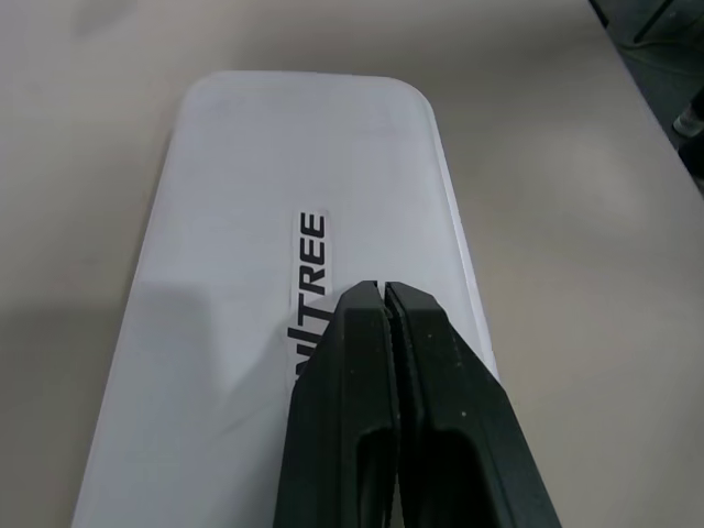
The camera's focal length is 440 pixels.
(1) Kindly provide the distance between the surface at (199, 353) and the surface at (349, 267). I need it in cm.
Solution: Just about 3.9 cm.
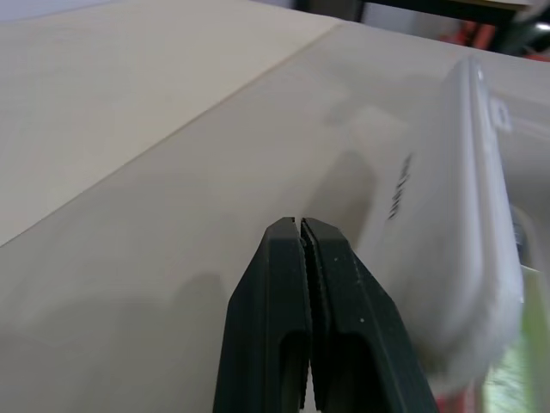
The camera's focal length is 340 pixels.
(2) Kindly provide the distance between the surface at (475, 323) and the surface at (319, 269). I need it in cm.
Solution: Just about 3.3 cm.
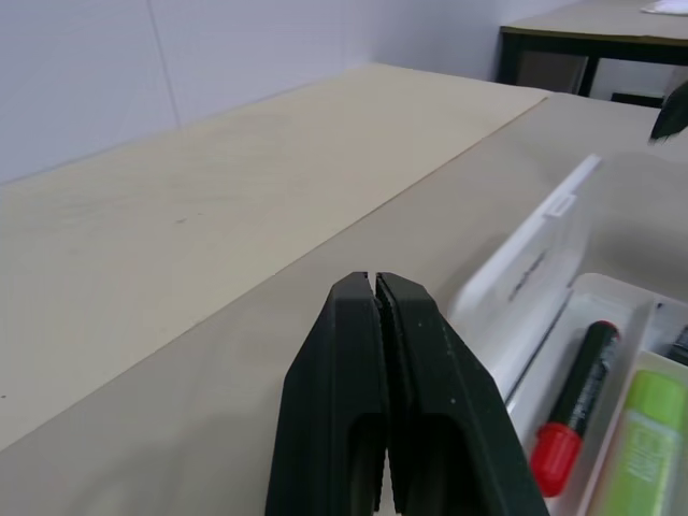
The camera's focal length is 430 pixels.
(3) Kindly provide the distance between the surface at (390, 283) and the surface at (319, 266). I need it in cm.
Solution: Just about 26.3 cm.
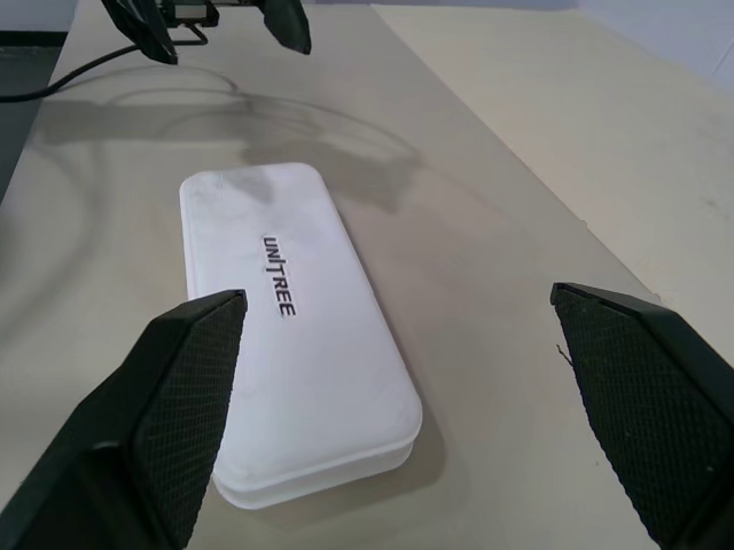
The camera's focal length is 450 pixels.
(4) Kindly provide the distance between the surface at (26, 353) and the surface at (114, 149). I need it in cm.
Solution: Just about 17.2 cm.
